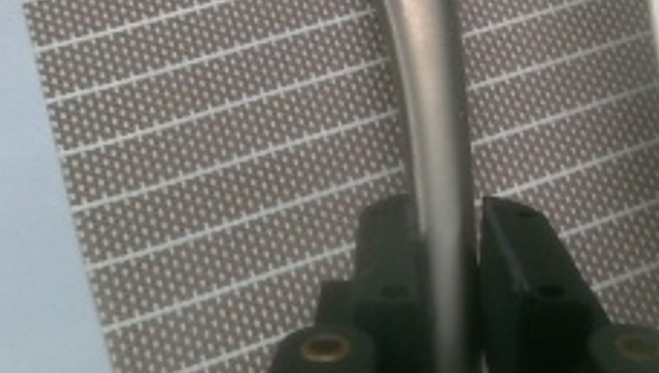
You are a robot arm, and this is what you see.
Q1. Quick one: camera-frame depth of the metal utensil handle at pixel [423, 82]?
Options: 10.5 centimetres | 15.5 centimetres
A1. 10.5 centimetres

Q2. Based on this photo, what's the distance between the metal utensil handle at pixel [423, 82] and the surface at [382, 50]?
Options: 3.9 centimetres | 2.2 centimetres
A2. 3.9 centimetres

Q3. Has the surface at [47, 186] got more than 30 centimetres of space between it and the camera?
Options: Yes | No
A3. No

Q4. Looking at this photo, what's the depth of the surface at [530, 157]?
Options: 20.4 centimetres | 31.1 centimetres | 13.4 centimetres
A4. 13.4 centimetres

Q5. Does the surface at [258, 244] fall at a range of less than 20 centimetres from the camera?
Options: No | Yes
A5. Yes

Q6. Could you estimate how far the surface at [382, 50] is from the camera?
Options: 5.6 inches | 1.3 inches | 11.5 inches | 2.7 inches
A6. 5.6 inches

